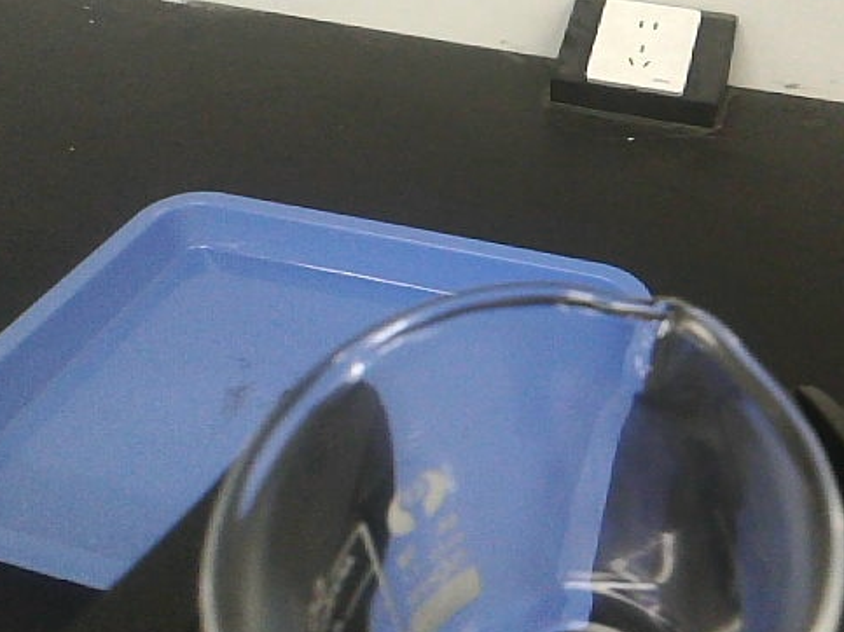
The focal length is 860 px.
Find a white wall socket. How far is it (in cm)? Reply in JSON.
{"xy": [645, 41], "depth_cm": 75.3}
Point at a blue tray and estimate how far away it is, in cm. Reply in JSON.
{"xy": [144, 369], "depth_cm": 47.7}
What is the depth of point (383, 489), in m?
0.111
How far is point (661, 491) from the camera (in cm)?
11.4
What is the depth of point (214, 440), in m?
0.439
